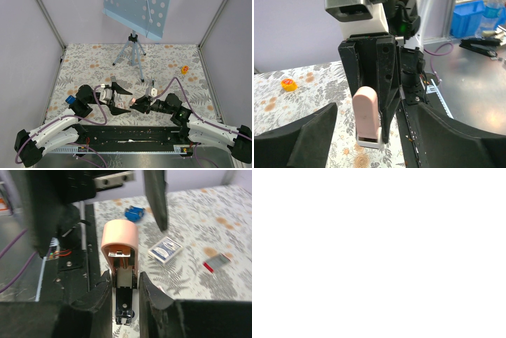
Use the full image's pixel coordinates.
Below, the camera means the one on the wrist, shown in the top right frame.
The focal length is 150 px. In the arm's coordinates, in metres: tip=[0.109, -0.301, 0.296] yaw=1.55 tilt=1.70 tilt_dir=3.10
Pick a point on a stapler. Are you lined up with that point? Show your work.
Stapler: pixel (365, 116)
Spot straight below the gripper: (377, 104)
Gap right in the picture: about -0.014 m
Gap up in the picture: about -0.008 m
Picture right, in the arm's axes = (cos(yaw), sin(yaw)) = (cos(1.55), sin(1.55)) = (0.021, 1.000)
Picture up, in the arm's axes = (-sin(yaw), cos(yaw)) = (-1.000, 0.021)
Move = gap right * picture right + gap up * picture up = -0.014 * (0.021, 1.000) + (-0.008) * (-1.000, 0.021) = (0.008, -0.014) m
Target = tip + move = (0.109, -0.301) + (0.008, -0.014) = (0.117, -0.315) m
Distance to move = sqrt(0.008^2 + (-0.014)^2) = 0.016 m
Lined up (within 0.02 m)? 0.016 < 0.02, so yes
